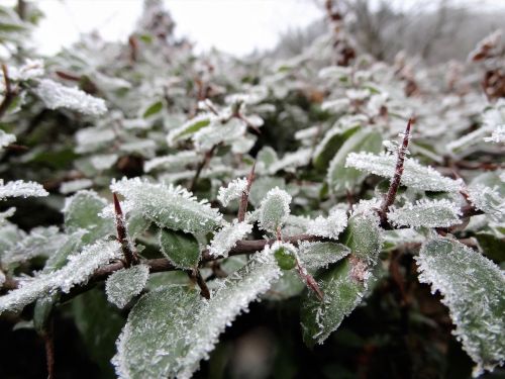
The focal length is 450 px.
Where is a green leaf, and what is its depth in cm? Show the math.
Position in the image: (332, 302)
Opposite edges: (305, 343), (358, 261)
Size in the image = sqrt((358 - 305)^2 + (343 - 261)^2) = 98 px
Actual size: about 1.8 cm
Depth = focal length * actual size / size in the image = 450 * 1.8 / 98 = 8.3 cm
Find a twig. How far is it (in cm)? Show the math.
Position in the image: (396, 177)
Opposite edges: (382, 222), (411, 118)
Size in the image = sqrt((411 - 382)^2 + (222 - 118)^2) = 108 px
Actual size: about 2.0 cm
Depth = focal length * actual size / size in the image = 450 * 2.0 / 108 = 8.3 cm
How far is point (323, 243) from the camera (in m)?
0.087
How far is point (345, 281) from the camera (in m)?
0.083
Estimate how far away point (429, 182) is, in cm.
8.8
